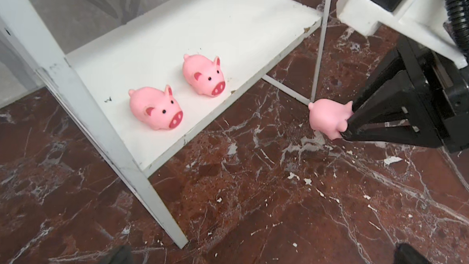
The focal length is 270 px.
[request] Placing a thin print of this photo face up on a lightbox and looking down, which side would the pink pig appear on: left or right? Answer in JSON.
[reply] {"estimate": "right"}
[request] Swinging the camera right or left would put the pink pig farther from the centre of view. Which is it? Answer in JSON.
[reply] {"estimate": "left"}
